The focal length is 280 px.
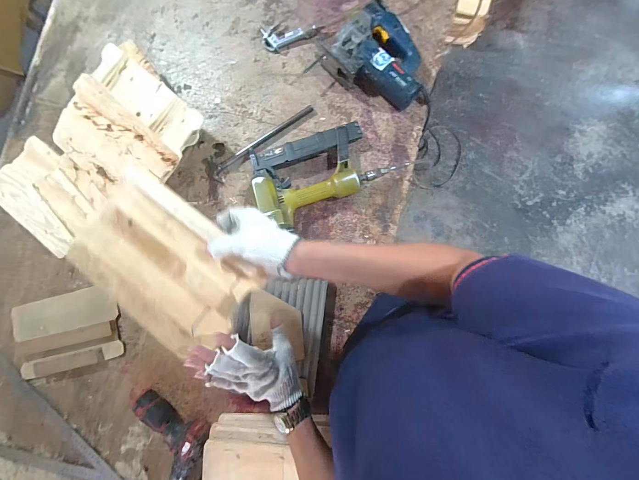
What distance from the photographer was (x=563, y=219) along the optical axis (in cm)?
128.4

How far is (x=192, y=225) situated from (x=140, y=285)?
0.421ft

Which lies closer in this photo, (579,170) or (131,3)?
(131,3)

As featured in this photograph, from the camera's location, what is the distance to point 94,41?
73.4cm

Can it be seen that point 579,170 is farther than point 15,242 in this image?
Yes

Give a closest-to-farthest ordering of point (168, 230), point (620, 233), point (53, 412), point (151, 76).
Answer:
point (168, 230) < point (151, 76) < point (53, 412) < point (620, 233)

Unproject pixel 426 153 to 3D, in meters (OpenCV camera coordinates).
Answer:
(0.515, -0.418, 1.367)

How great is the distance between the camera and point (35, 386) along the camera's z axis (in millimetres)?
726

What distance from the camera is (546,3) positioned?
1.357 metres

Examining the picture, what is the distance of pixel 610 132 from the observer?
1.291m

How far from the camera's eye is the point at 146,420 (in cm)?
64.6

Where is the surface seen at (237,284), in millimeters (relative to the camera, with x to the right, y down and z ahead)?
(-123, 66, 424)

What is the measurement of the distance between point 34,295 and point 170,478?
58.6 cm

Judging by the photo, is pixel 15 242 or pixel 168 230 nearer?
pixel 168 230

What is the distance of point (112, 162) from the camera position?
24.61 inches

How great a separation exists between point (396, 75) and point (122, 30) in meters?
0.709

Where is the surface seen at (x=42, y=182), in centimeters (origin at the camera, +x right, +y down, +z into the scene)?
(-66.0, -13.6, 67.6)

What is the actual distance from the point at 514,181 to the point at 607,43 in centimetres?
75.4

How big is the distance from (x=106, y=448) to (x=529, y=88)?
204.3 centimetres

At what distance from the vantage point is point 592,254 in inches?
48.69

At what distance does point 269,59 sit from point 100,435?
1.028 meters

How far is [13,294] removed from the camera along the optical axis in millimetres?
752

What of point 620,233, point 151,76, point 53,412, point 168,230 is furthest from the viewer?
point 620,233
